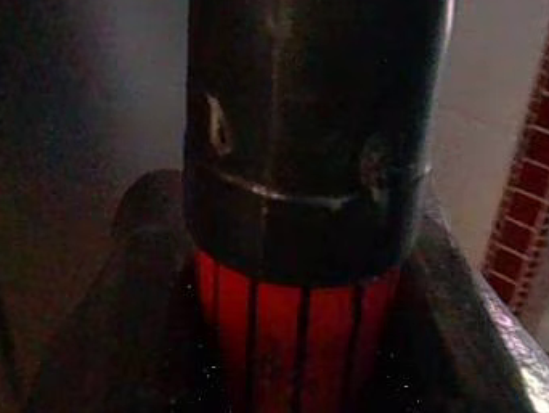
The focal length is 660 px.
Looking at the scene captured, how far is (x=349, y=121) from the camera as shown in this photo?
5.6 cm

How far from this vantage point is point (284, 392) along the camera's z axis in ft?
0.222

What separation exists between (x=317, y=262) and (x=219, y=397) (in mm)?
21

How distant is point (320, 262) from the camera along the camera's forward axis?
0.198 ft

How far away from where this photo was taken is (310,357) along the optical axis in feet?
0.215

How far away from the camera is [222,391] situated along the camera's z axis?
0.230 ft

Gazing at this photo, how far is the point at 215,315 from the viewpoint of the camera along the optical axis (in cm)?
6.6

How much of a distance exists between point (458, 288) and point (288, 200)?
0.83 inches

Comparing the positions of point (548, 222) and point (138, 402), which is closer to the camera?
point (138, 402)

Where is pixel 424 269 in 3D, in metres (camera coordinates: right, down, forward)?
(0.015, 0.006, 0.069)

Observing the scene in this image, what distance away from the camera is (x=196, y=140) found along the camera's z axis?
0.060 metres

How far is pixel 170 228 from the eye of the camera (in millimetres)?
71

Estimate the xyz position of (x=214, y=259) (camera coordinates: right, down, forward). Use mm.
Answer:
(-6, 5, 63)

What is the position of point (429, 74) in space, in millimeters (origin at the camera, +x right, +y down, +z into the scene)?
(13, -11, 57)

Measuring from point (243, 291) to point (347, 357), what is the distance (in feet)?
0.042

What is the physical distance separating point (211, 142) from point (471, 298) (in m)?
0.030

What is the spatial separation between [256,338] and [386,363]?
0.58 inches

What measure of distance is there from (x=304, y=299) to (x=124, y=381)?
0.70 inches

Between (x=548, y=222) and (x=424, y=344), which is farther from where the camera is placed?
(x=548, y=222)

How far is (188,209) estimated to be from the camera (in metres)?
0.064
